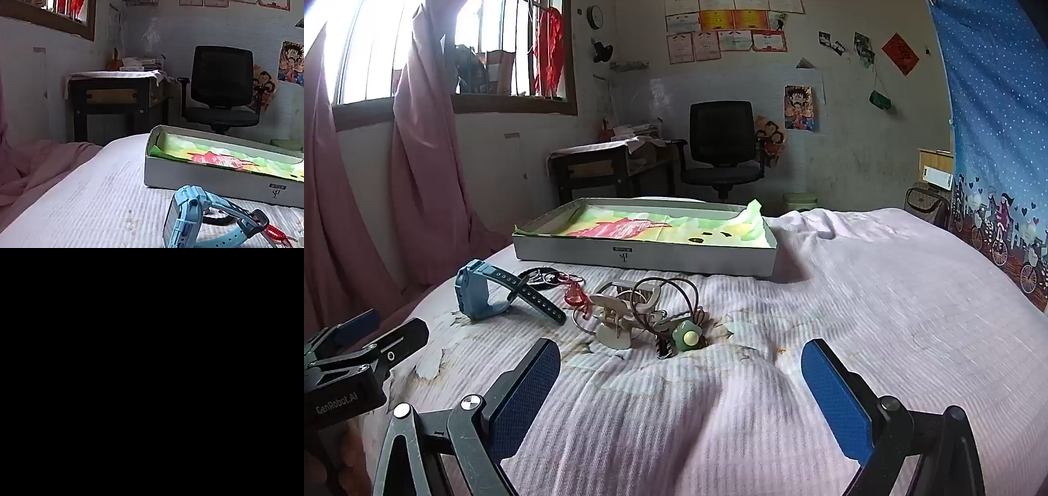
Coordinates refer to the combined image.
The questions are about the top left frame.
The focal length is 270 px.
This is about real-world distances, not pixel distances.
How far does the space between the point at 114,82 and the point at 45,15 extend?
431 mm

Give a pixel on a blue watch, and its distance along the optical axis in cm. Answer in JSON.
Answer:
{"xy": [187, 227], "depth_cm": 16.7}

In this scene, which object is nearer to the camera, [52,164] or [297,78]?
[52,164]

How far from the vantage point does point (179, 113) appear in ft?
7.712

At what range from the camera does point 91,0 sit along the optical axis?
1.452 metres

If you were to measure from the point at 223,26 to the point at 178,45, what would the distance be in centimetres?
41.7

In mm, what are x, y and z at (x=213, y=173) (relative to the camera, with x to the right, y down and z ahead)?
(72, 56, 307)

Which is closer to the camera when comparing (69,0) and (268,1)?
(69,0)

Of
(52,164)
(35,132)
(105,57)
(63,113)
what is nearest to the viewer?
(52,164)

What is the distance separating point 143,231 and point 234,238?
0.077 meters

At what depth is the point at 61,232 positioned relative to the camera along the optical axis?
0.721 ft

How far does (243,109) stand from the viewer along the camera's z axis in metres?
2.092

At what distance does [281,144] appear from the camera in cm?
186.3

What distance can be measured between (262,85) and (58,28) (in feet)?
5.652

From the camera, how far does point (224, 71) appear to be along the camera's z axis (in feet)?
6.557

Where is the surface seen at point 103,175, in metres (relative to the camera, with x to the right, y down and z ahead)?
(-0.067, 0.068, 0.367)

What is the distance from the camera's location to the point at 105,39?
5.712 ft

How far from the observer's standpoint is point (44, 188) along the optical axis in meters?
0.641
